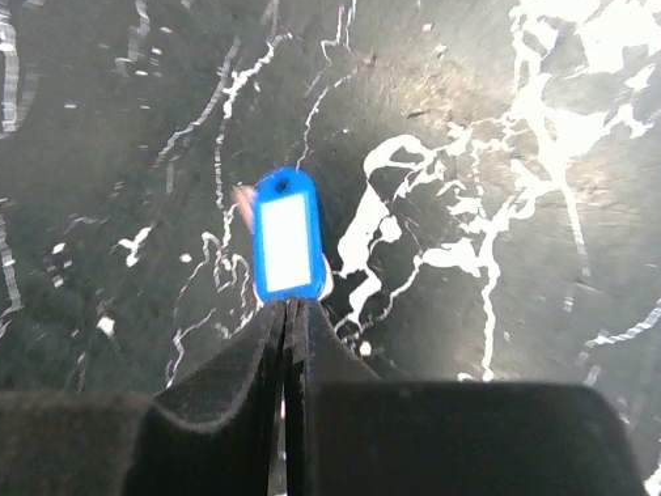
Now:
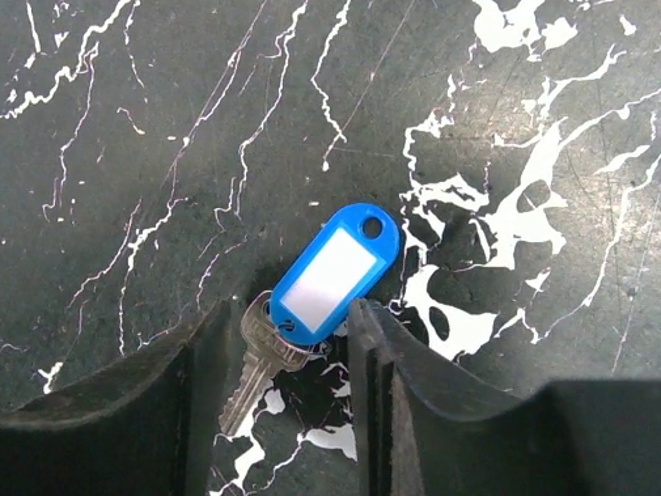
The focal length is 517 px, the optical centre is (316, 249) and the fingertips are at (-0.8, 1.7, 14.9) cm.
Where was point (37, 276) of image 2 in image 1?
[115, 139]
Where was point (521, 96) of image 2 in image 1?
out of view
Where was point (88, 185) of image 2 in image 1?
[174, 34]
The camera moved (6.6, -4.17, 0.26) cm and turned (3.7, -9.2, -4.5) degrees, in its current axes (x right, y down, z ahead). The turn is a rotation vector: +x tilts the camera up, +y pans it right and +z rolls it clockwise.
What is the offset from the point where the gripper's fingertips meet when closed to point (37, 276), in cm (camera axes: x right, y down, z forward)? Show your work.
Match in image 1: (115, 139)
Lens distortion: small
Without the rotation = (115, 139) rotated by (-3.7, 9.2, 4.5) degrees = (215, 166)
Parallax in x = 215 - 37 = 178 px
Pixels from centre = 215 - 316 = -101 px
Depth = (focal length × move right - pixels from centre × move ahead) / parallax = (517 × 6.6 - (-101) × 0.26) / 178 = (3412.2 - (-26.26)) / 178 = 3438.46 / 178 = 19.3 cm
Right of the camera = (x - centre x) × depth / focal length = (37 - 316) × 19.3 / 517 = -10.4 cm
Down from the camera = (y - centre y) × depth / focal length = (276 - 249) × 19.3 / 517 = 1.0 cm
From the fingertips = (right, down, depth) - fingertips = (-10.4, 1.0, 19.3) - (-0.8, 1.7, 14.9) = (-9.6, -0.7, 4.4) cm
Between the fingers? no
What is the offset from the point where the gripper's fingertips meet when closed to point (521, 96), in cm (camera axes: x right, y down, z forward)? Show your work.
Match in image 1: out of view, so can't triangulate
Depth by eye ≈ 13.4 cm
Right of the camera = (x - centre x) × depth / focal length = (521 - 316) × 13.4 / 517 = 5.3 cm
Down from the camera = (y - centre y) × depth / focal length = (96 - 249) × 13.4 / 517 = -4.0 cm
From the fingertips = (right, down, depth) - fingertips = (5.3, -4.0, 13.4) - (-0.8, 1.7, 14.9) = (6.1, -5.7, -1.5) cm
Between the fingers? no
